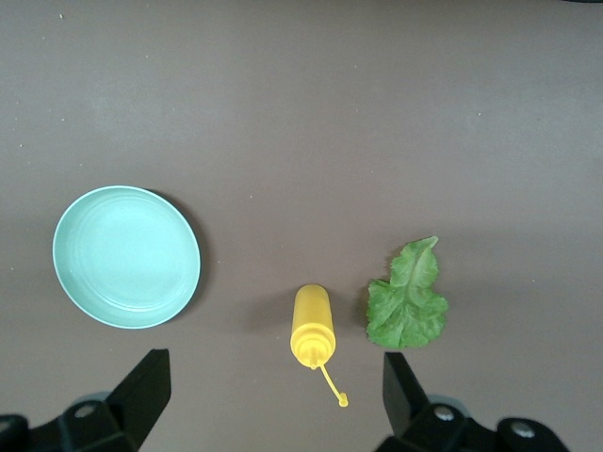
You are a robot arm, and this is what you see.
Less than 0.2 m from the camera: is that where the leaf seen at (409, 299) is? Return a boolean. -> false
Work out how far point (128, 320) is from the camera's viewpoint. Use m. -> 0.507 m
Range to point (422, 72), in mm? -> 459 mm
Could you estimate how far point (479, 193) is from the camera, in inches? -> 19.1 in
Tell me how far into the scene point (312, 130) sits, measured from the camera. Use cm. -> 47.4 cm
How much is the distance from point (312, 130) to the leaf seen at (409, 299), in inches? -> 10.4 in
